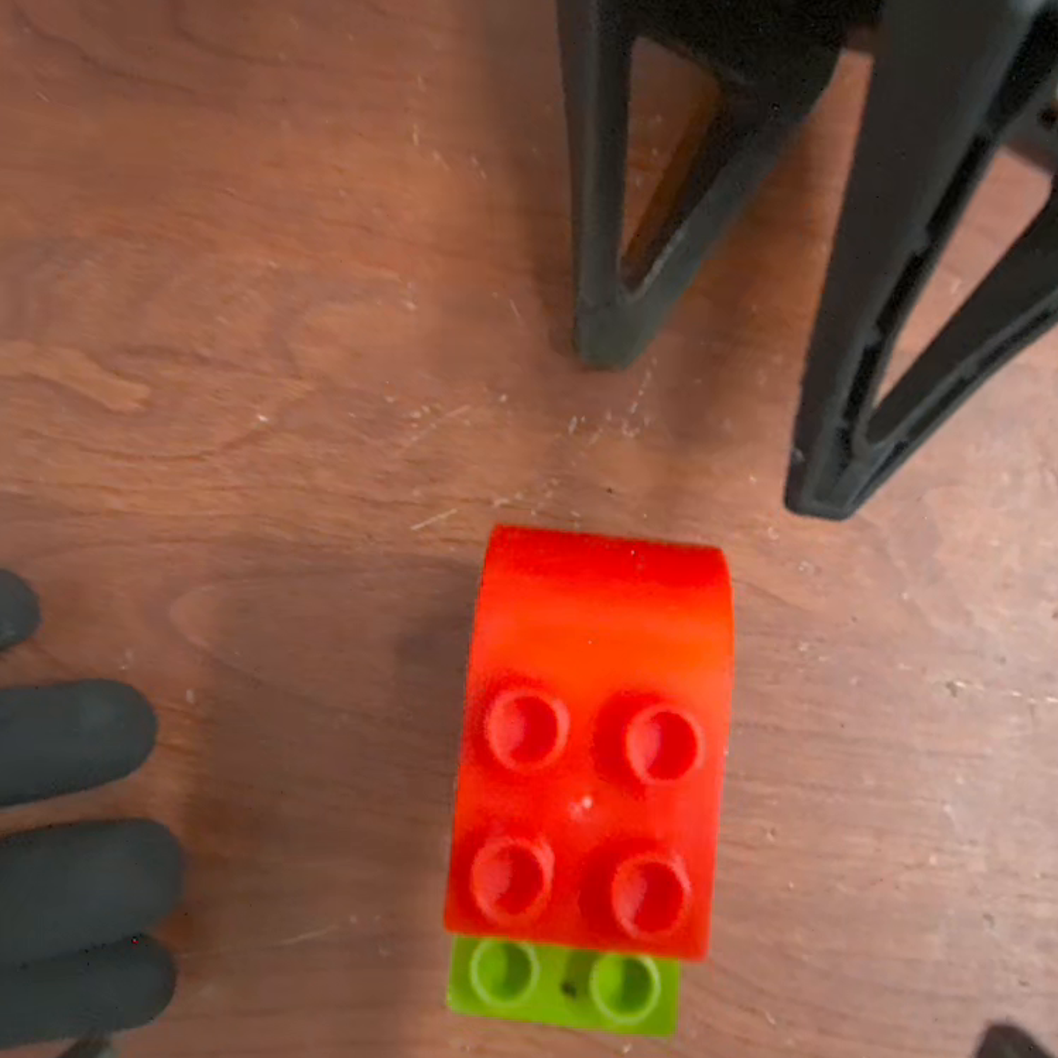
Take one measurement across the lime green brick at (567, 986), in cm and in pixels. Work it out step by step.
Physical size ≈ 3.2 cm
Edges: (449, 971), (677, 1001)
Size in pixels = √((677 - 449)² + (1001 - 971)²) = 230 px
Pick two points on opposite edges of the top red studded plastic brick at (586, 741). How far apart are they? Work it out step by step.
Physical size ≈ 3.3 cm
Edges: (467, 730), (724, 755)
Size in pixels = √((724 - 467)² + (755 - 730)²) = 258 px
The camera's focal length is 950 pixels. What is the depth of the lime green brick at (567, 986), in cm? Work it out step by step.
Depth = focal length · physical size / size in pixels = 950 · 3.2 / 230 = 13.2 cm
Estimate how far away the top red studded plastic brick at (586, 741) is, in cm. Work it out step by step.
Depth = focal length · physical size / size in pixels = 950 · 3.3 / 258 = 12.2 cm
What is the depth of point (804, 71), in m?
0.190
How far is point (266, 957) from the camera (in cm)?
20.7
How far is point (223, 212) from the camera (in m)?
0.225
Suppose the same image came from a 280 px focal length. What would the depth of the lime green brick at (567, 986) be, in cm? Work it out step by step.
Depth = focal length · physical size / size in pixels = 280 · 3.2 / 230 = 3.9 cm
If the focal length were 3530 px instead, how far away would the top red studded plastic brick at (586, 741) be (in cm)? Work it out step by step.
Depth = focal length · physical size / size in pixels = 3530 · 3.3 / 258 = 45.2 cm
